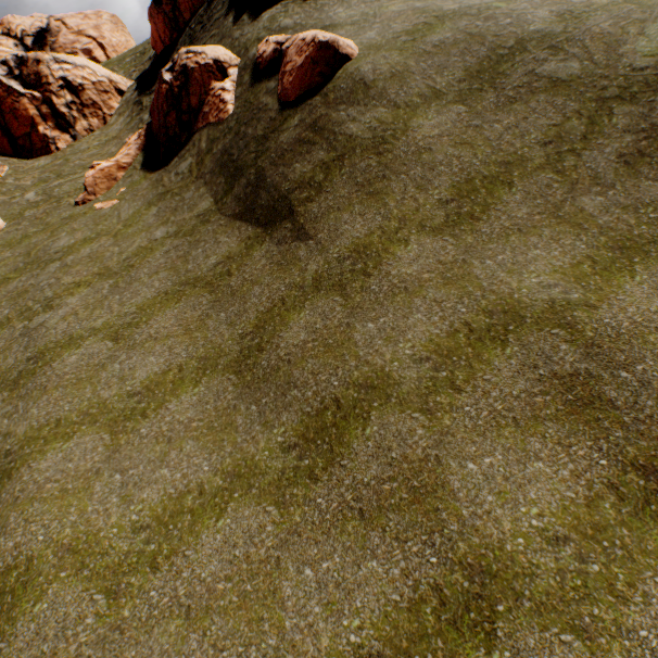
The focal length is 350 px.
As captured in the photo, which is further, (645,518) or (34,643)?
(34,643)

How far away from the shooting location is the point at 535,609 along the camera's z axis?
4505 mm

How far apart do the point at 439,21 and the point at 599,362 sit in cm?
1287

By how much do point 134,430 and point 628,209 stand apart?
11888 mm

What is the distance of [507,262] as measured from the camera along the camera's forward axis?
24.8 feet

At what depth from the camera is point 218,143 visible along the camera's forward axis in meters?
13.8

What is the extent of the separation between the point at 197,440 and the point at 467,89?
1204cm

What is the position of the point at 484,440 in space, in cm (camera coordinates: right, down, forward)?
(257, 183, 577)

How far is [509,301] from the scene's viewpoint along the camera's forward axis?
22.8 ft

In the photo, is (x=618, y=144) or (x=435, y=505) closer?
(x=435, y=505)

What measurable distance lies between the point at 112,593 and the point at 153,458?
2210 mm

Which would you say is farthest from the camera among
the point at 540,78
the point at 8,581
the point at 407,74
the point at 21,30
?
the point at 21,30

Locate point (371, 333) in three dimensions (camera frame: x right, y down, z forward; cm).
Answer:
(90, 10, 728)

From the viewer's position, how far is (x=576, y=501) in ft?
17.2

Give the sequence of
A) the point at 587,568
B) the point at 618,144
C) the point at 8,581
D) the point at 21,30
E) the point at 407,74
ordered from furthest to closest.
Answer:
the point at 21,30 → the point at 407,74 → the point at 618,144 → the point at 8,581 → the point at 587,568

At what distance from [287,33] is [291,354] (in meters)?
14.5

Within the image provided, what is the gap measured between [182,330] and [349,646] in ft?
24.9

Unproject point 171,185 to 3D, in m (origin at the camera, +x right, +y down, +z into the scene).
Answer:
(-6.72, -6.12, 14.65)

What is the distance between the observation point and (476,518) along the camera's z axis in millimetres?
5155

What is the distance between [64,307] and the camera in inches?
452

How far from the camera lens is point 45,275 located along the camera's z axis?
13.3 metres

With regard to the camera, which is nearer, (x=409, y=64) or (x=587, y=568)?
(x=587, y=568)

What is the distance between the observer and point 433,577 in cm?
492
